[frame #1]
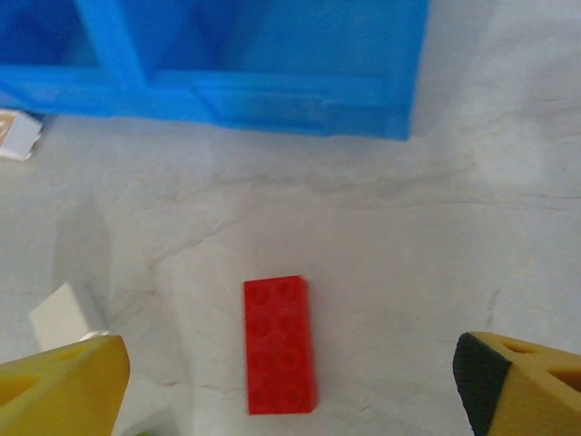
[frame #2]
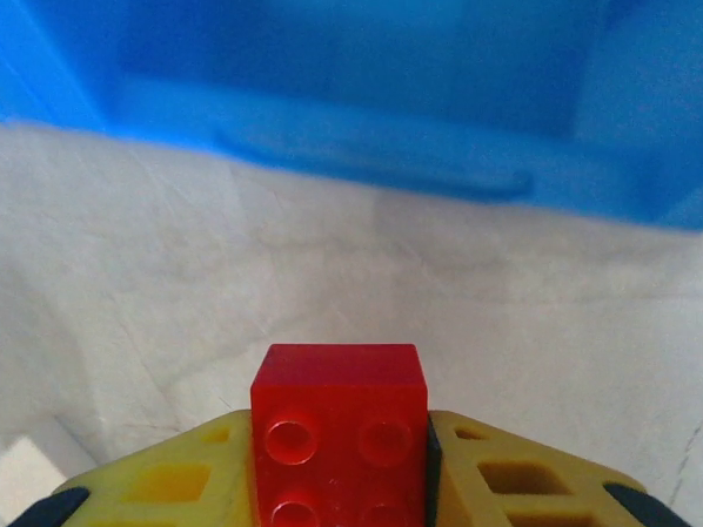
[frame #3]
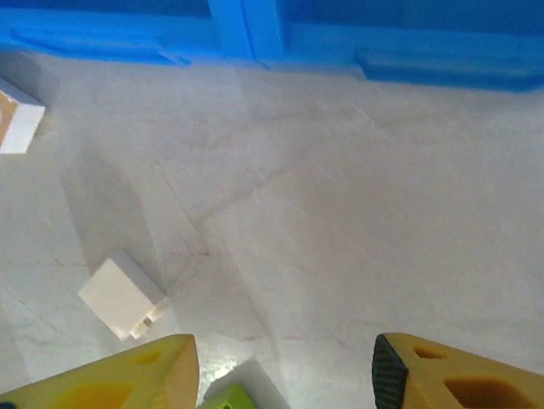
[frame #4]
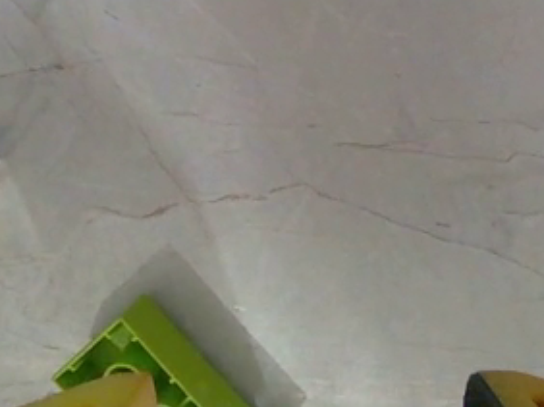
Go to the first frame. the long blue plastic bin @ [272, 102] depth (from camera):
178 mm
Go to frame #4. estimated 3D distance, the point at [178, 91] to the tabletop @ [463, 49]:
84 mm
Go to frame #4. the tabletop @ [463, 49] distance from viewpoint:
207 mm
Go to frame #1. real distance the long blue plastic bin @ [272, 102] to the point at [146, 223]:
120 mm
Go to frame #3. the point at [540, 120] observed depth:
198 mm
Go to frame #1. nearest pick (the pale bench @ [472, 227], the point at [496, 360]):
the point at [496, 360]
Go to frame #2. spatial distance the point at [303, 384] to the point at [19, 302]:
155 mm
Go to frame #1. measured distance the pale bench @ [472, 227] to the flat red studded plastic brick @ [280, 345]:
116 mm
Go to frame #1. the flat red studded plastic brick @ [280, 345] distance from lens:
174 mm
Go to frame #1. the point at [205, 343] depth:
202 mm
